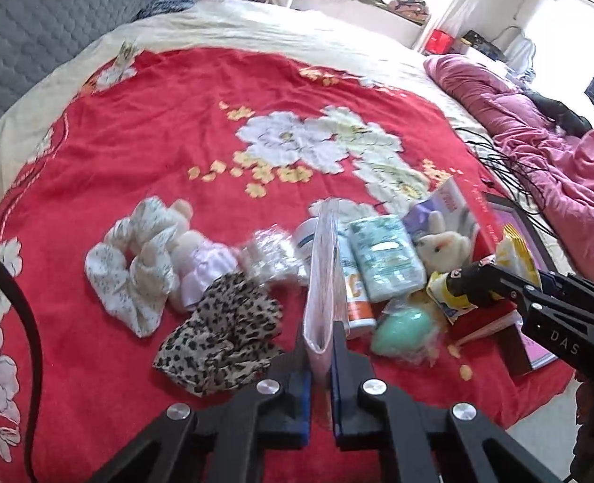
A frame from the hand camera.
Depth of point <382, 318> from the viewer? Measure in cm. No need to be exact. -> 24 centimeters
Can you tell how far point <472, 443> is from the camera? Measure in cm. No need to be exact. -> 5 centimeters
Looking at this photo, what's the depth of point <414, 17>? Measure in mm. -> 2187 millimeters
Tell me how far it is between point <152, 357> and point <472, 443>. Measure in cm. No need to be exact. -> 21 centimeters
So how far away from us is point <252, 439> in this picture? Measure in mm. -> 55 millimeters
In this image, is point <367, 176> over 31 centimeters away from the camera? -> Yes
